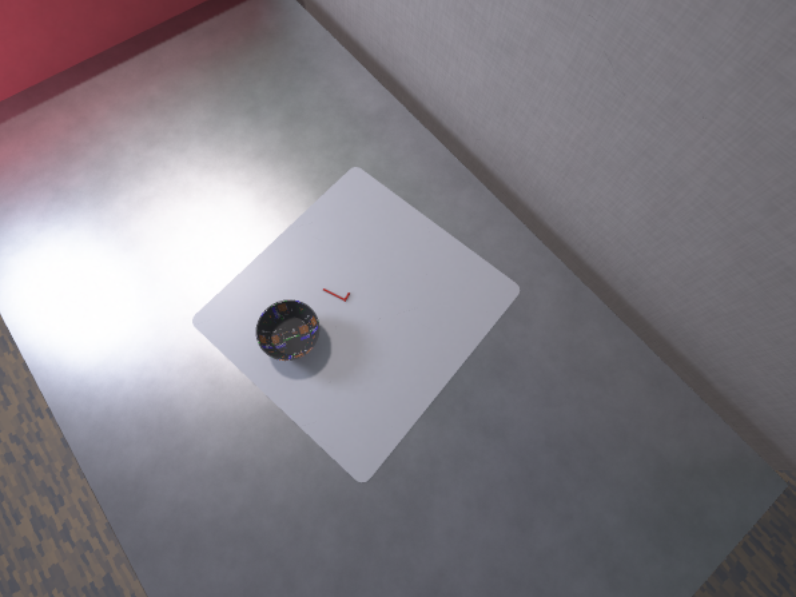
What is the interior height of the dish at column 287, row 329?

35 mm

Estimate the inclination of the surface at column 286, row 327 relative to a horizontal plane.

1 degree

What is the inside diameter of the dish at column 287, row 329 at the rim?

96 mm

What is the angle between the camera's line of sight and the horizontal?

69 degrees

